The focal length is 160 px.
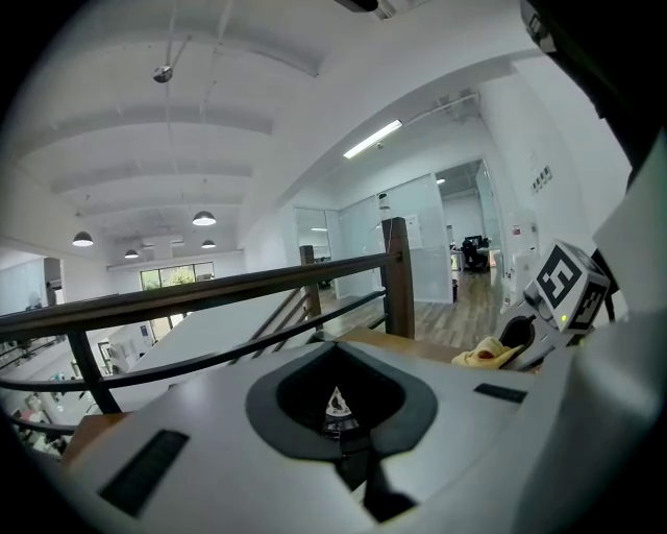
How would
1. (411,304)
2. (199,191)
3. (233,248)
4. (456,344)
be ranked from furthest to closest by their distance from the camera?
1. (233,248)
2. (199,191)
3. (456,344)
4. (411,304)

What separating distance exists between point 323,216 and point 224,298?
12.662ft

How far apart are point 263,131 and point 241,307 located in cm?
307.4

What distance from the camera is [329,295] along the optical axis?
444.4cm

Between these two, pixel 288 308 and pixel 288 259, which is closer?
pixel 288 308

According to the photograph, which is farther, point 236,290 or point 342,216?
point 342,216

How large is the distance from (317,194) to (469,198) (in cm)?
421.8

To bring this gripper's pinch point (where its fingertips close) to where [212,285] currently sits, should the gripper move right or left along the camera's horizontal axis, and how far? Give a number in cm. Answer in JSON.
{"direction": "left", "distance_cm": 35.0}

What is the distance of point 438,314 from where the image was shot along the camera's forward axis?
7.140 feet

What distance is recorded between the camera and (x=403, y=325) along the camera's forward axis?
3.758 feet

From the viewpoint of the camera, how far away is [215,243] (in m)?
4.864

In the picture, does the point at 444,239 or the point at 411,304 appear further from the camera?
the point at 444,239

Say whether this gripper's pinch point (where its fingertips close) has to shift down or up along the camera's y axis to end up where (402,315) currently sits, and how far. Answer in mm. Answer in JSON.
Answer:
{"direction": "down", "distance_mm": 332}

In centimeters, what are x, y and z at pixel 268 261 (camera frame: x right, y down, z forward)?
(-167.4, -12.9, 379.7)

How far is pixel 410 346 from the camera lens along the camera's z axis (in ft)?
1.380

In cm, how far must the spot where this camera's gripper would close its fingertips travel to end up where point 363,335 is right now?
49.4

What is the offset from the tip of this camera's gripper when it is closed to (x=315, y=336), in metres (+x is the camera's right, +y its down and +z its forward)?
(-0.278, 0.931, 1.977)

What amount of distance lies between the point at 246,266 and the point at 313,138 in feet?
16.977

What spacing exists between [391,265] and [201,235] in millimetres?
6236

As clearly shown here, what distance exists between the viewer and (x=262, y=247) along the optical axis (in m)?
3.990

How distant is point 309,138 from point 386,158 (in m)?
1.956

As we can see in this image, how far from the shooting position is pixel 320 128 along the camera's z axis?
1.439 meters

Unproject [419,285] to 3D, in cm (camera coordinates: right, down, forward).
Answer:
(166.6, 37.2, 285.4)

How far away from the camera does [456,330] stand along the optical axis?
1.627 m

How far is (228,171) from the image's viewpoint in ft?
9.938

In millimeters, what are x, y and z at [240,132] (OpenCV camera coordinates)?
(-1758, -2492, 2138)

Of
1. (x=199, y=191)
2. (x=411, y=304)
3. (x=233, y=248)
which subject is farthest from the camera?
(x=233, y=248)
